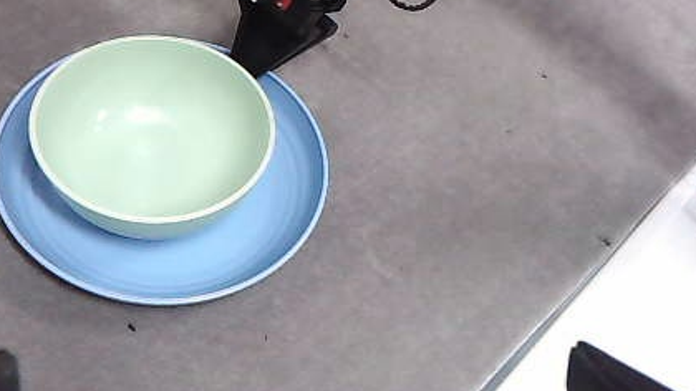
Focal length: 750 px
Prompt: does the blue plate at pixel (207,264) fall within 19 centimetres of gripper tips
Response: No.

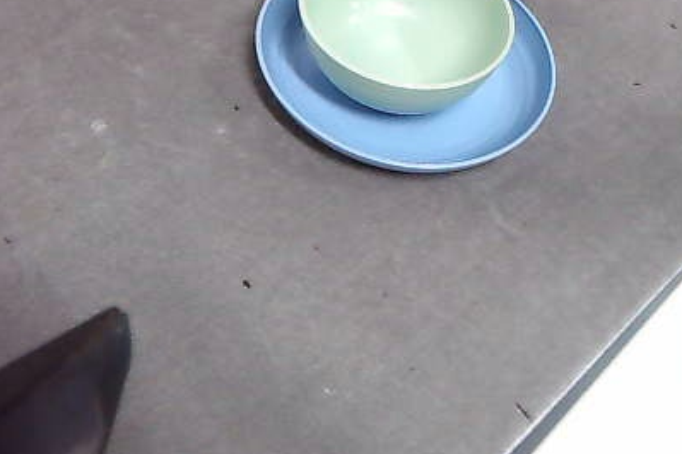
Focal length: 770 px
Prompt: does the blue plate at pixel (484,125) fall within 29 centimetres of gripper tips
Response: No.

